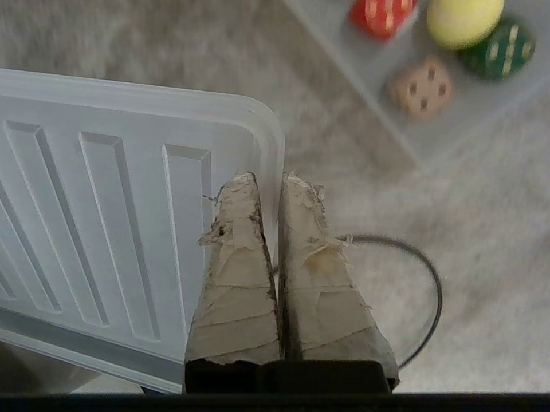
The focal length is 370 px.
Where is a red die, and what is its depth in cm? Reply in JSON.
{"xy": [388, 19], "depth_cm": 34.3}
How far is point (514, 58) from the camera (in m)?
0.356
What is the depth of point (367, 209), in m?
0.473
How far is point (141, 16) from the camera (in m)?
0.397
